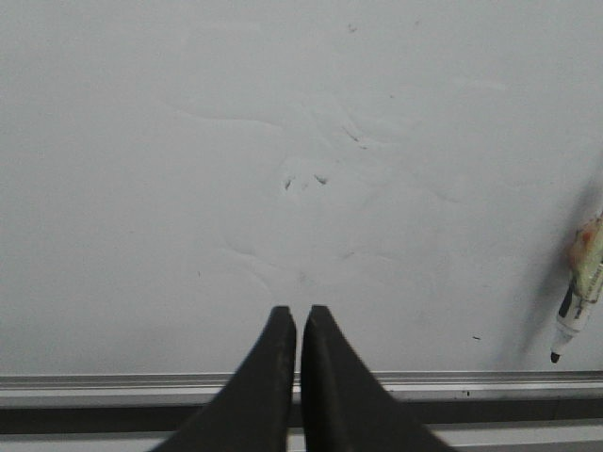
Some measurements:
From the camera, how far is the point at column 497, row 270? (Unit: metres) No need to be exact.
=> 0.26 m
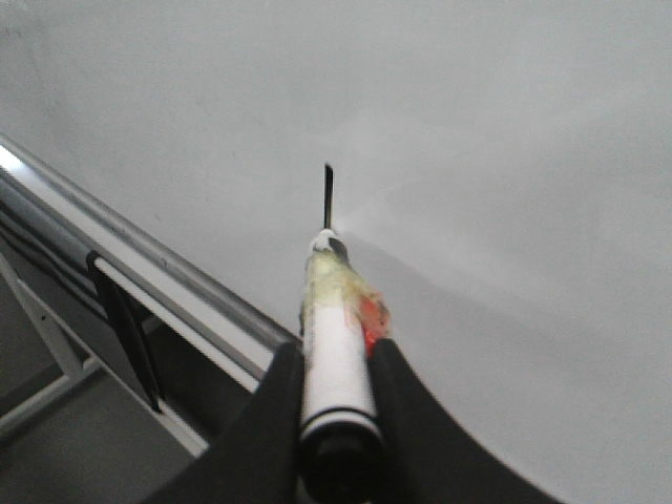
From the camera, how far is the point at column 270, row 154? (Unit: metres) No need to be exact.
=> 0.21 m
